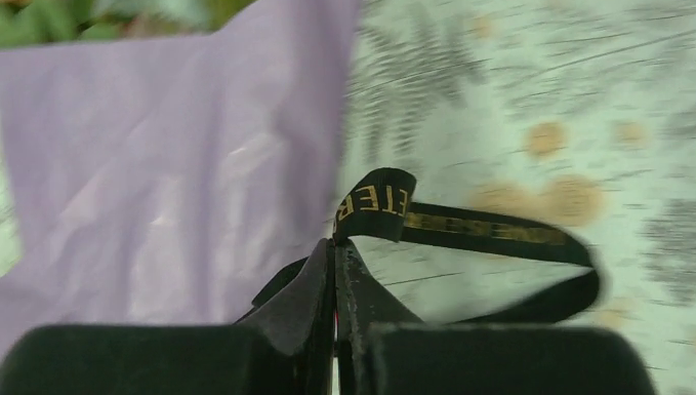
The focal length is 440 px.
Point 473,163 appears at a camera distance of 27.1 cm.
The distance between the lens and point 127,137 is 27.0 cm.
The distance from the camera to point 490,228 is 25.8 cm.
